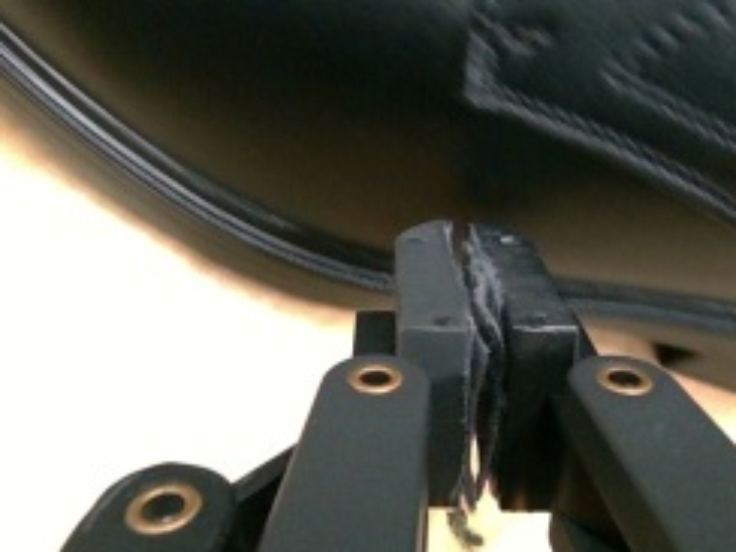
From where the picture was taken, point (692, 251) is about 3.8 in away.
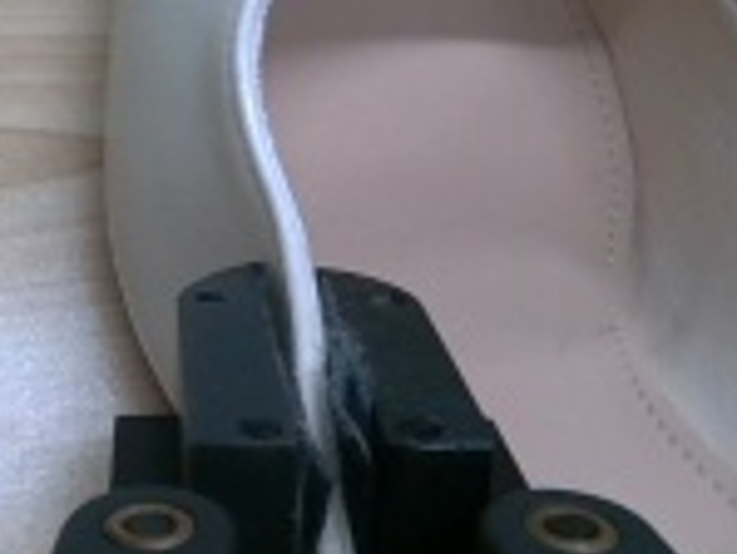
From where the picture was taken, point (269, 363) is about 3.5 in away.
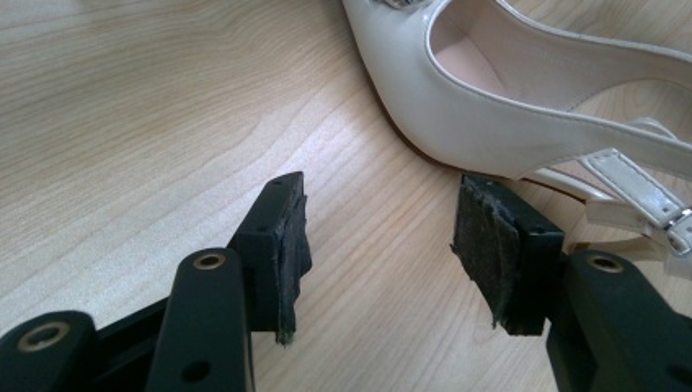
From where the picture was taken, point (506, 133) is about 5.3 in away.
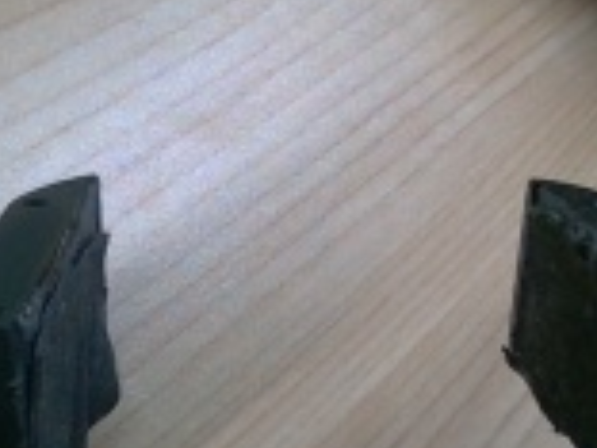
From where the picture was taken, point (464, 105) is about 6.2 in away.
